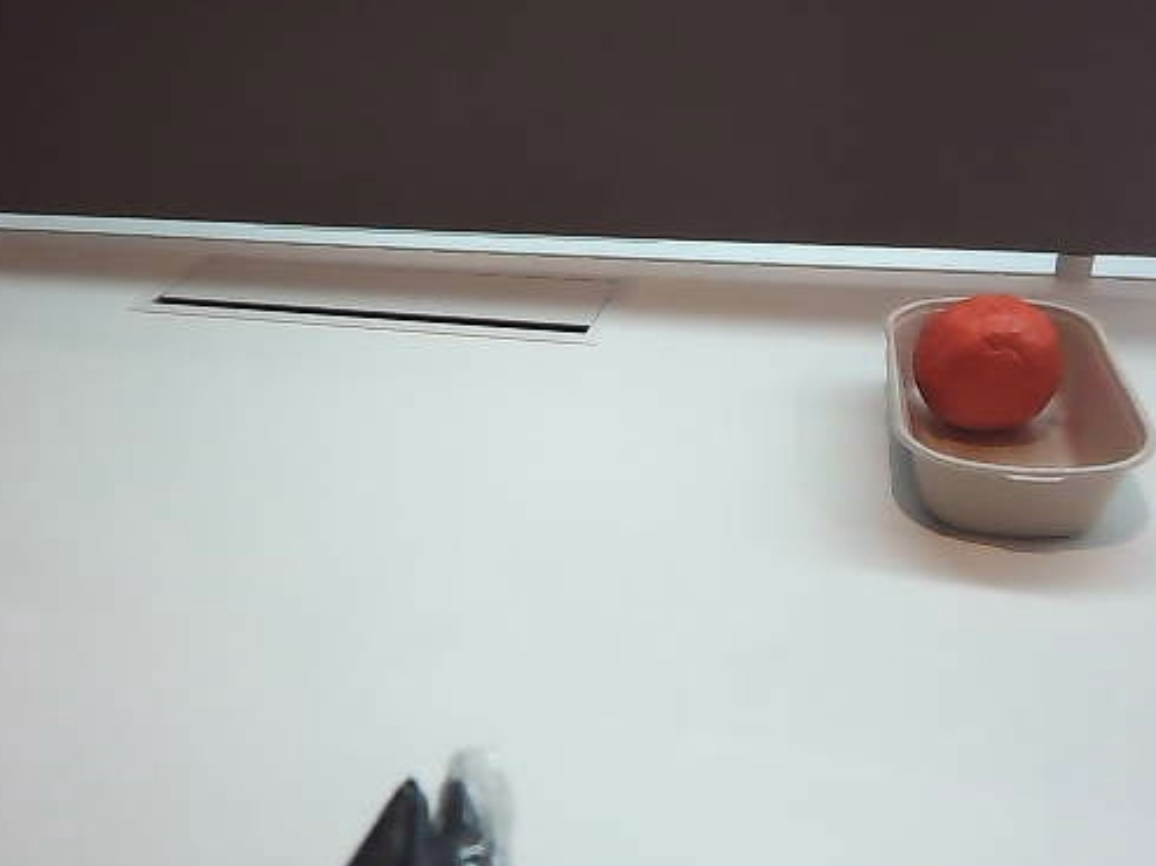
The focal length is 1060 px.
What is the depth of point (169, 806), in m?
0.411
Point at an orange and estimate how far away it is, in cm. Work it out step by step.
Position in the image: (986, 363)
Opposite edges: (987, 296), (987, 429)
Size in pixels = 429 - 296 = 133 px
True size ≈ 7.1 cm
Depth = focal length * true size / size in pixels = 1060 * 7.1 / 133 = 56.6 cm
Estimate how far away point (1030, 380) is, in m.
0.549
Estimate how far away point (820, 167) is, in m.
0.752
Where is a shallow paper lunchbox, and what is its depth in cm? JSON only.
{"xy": [1037, 480], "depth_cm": 47.5}
